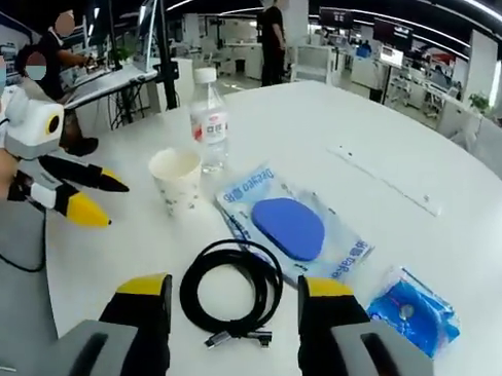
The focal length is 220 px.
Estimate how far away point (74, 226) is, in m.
0.283
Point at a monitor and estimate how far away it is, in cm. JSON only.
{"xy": [147, 9], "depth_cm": 42.4}
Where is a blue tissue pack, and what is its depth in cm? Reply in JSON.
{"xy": [342, 250], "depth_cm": 23.5}
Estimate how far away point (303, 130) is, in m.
0.508
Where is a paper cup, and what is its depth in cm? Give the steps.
Pixel: (175, 168)
Edges: (158, 188), (200, 169)
Span in the image = sqrt((200 - 158)^2 + (188 - 169)^2) = 46 px
Physical span ≈ 5.8 cm
Distance = focal length * physical span / span in the image = 220 * 5.8 / 46 = 27.7 cm
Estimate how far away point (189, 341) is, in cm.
16.8
